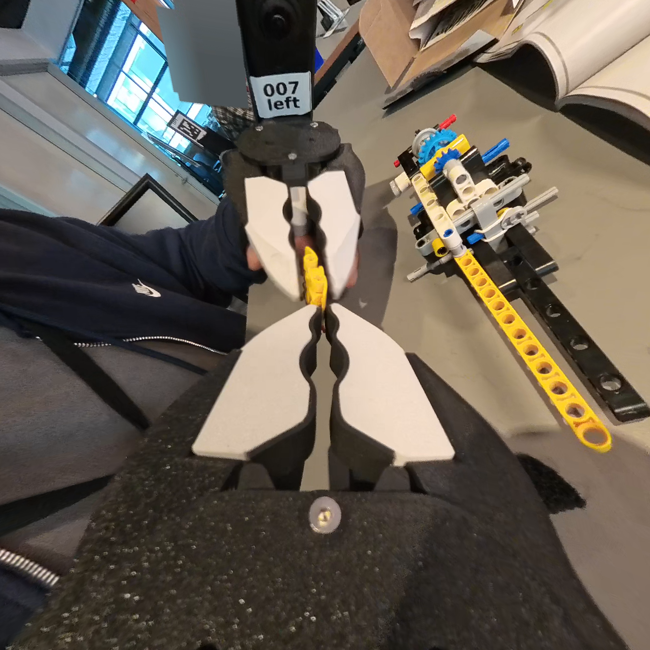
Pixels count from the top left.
> What's the camera depth reading for point (177, 128)? Reply in plain English.
Roughly 2.274 metres from the viewpoint.
> Work out which of the cardboard box at (401, 46) and the long yellow beam at (527, 348) is closer to the camera. Reply in plain English.
The long yellow beam, it seems.
> The model at (471, 211) is how far from the camera? Reply in plain English.
Depth: 0.136 metres.
> Who's farther from the camera here, the open booklet at (580, 70) or the black beam at (580, 355)? Reply in plain English.
The open booklet, by depth.
> Please compare point (132, 35) and point (431, 22) and say which is nearer to the camera. Reply in plain English.
Point (431, 22) is closer.
